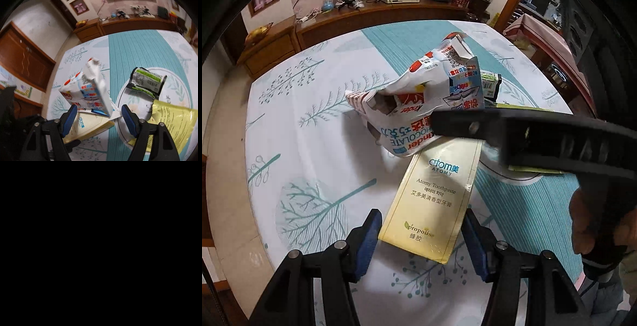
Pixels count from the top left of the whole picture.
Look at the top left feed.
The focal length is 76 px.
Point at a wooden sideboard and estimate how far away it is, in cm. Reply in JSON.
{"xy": [130, 24], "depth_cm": 96.7}
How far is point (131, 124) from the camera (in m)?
0.071
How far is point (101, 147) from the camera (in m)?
0.127
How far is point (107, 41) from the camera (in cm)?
26.1
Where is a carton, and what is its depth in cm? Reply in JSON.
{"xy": [89, 94], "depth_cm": 10.5}
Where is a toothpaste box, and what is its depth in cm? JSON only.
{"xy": [86, 127], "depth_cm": 12.1}
